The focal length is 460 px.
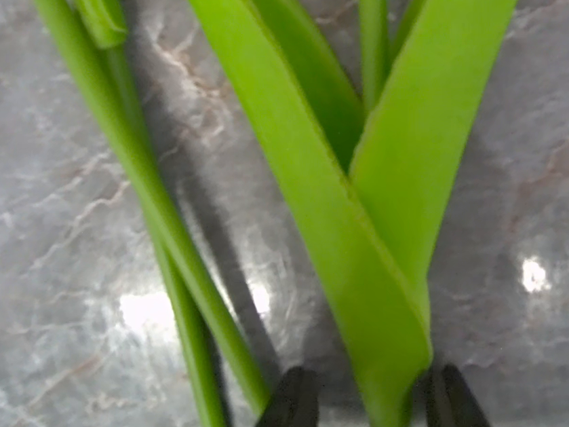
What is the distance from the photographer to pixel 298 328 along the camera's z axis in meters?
0.101

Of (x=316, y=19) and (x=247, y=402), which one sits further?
(x=247, y=402)

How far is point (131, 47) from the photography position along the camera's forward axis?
0.087m

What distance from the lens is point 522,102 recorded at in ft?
0.242

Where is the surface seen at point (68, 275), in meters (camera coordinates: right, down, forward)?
(-0.043, 0.011, 0.108)

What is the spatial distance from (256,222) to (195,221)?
1.2 centimetres

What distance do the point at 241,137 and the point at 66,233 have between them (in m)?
0.042

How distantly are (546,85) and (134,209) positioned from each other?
82 millimetres

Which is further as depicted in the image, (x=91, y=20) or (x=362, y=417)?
(x=362, y=417)

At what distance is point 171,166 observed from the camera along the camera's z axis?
0.308 feet

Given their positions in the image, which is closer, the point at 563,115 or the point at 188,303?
the point at 563,115

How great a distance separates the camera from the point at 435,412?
8.5cm

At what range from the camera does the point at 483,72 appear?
65 millimetres

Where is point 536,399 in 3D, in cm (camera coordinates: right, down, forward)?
(5.3, 3.6, 9.5)

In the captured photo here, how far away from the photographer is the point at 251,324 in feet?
0.336

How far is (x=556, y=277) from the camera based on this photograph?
3.31 inches

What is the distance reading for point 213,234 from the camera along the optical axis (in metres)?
0.097

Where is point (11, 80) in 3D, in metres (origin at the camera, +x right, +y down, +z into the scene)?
(-0.050, -0.024, 0.095)

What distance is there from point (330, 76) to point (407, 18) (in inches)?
0.62

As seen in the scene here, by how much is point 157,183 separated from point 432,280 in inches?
2.20

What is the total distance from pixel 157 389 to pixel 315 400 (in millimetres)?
37
